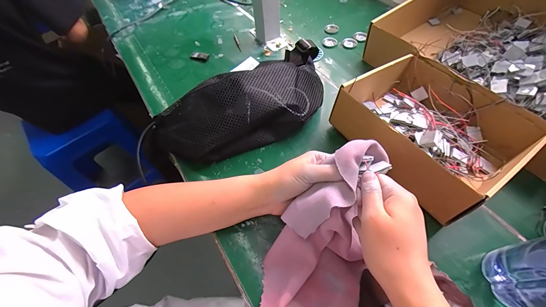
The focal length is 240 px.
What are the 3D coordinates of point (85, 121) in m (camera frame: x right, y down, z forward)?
(-0.670, -0.114, 0.877)

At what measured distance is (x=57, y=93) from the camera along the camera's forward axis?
2.451ft

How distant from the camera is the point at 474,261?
275 millimetres

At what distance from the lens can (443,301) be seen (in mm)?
175

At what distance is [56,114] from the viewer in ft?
2.69

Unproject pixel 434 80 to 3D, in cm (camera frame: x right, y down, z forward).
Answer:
(25.2, -11.4, 38.3)

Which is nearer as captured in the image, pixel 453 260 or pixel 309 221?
pixel 309 221

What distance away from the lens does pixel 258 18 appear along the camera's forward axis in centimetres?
49.5

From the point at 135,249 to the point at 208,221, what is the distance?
83 millimetres

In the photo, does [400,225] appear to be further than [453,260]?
No

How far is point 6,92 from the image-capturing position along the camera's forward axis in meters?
0.67

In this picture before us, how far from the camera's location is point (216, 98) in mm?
339

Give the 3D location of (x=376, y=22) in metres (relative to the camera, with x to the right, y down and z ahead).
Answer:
(0.185, -0.236, 0.439)

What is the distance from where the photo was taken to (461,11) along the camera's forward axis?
1.801 feet

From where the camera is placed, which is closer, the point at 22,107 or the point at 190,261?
the point at 190,261

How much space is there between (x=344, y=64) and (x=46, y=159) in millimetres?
983

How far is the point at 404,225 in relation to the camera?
194 millimetres

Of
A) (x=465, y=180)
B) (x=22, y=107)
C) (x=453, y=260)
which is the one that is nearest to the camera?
(x=453, y=260)

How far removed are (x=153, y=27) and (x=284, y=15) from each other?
330 mm

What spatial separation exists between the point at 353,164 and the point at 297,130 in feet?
0.53

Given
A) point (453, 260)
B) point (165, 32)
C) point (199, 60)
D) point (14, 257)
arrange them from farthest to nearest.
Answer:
point (165, 32), point (199, 60), point (453, 260), point (14, 257)

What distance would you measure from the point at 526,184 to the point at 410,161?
0.631 ft

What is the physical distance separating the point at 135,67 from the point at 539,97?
2.326 feet
